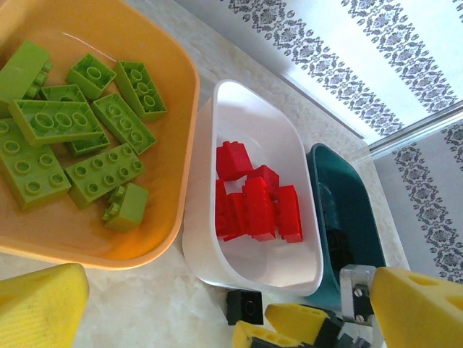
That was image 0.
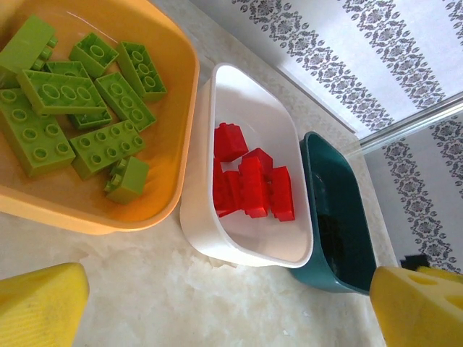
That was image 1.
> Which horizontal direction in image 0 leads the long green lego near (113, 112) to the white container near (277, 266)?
right
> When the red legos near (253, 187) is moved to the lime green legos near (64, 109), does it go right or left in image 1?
left
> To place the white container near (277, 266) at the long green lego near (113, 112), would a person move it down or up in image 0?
up
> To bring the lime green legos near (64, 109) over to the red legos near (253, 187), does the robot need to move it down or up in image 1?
down
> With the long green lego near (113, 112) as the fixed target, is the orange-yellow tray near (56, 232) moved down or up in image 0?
up
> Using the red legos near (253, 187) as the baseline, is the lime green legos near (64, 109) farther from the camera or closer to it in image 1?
closer
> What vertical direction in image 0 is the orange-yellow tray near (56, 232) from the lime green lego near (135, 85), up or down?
down
